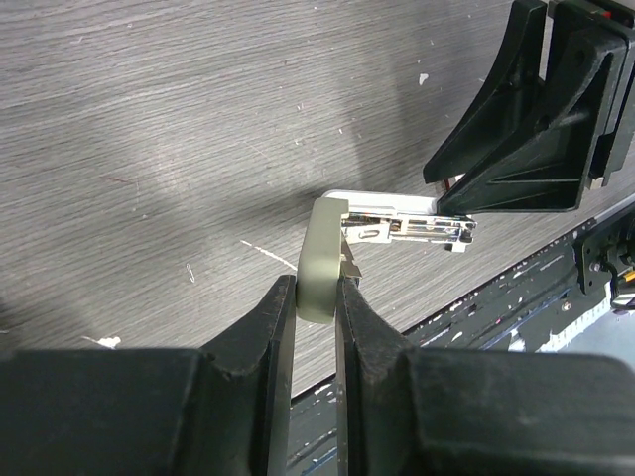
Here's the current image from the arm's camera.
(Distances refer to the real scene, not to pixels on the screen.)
Quick check: how far is pixel <582, 258> from pixel <77, 115>? Tell me briefly.
Answer: The distance of pixel <582, 258> from pixel <77, 115> is about 47.3 cm.
Quick check: how far is pixel <526, 233> from pixel <447, 76>? Tell me briefly.
Answer: The distance of pixel <526, 233> from pixel <447, 76> is about 17.7 cm.
Quick check: how far is pixel <108, 138> from pixel <286, 200>? Tell me briefly.
Answer: The distance of pixel <108, 138> from pixel <286, 200> is about 10.9 cm.
What's the depth of pixel <582, 258> in this frame? Answer in a sentence.
Answer: Relative to the camera, pixel <582, 258> sits at a depth of 41.8 cm.
